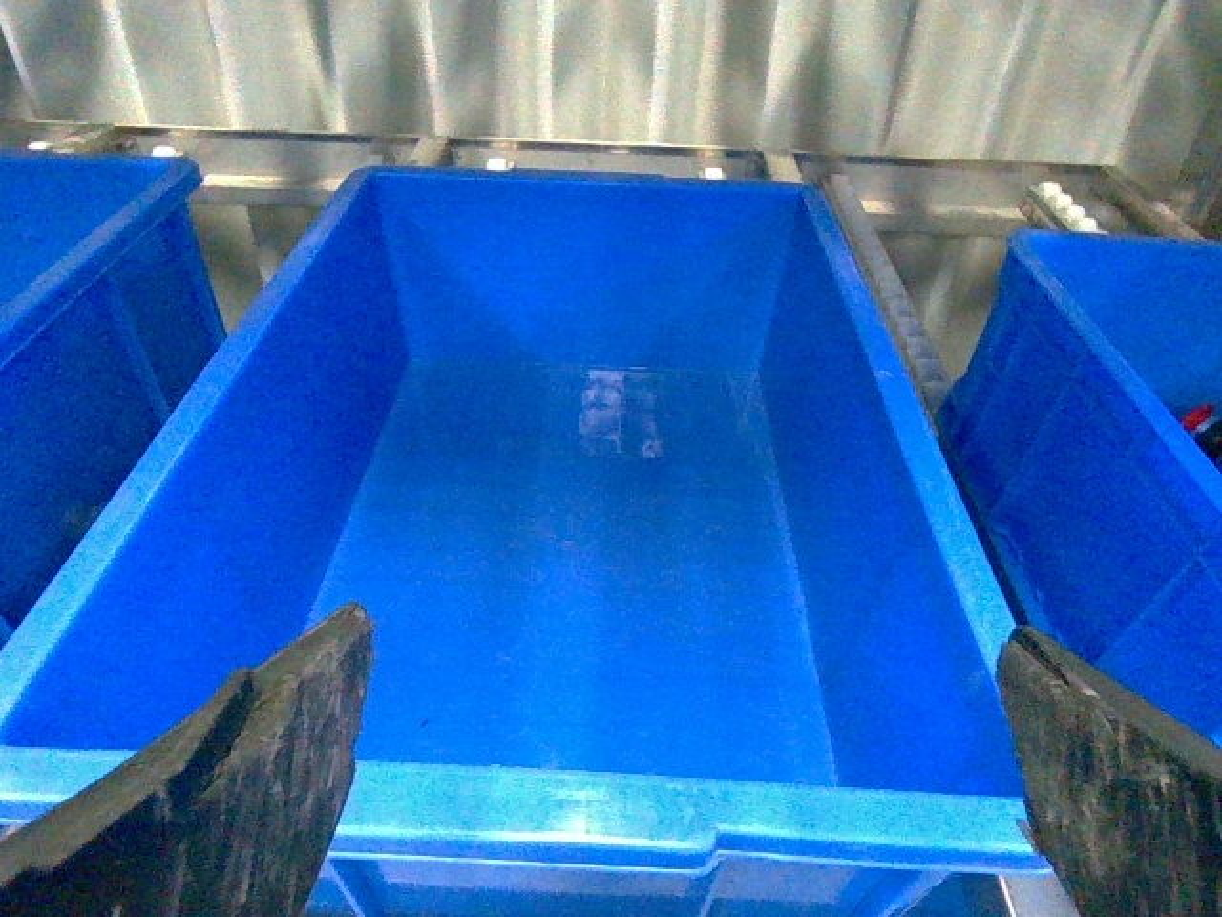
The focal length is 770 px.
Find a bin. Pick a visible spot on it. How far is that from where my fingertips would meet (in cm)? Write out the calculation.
Where the fingertips would meet: at (677, 632), depth ≈ 10.2 cm
Bin: at (596, 428), depth ≈ 64.0 cm
Ahead = object depth - fingertip depth = 64.0 - 10.2 = 53.8 cm
Right of the fingertips ≈ -2.0 cm
Down from the fingertips ≈ -5.7 cm
Distance = √(ahead² + right² + down²) = √(53.8² + (-2.0)² + (-5.7)²) = 54.1 cm
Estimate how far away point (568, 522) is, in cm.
55.6
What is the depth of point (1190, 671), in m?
0.36
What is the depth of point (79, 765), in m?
0.22
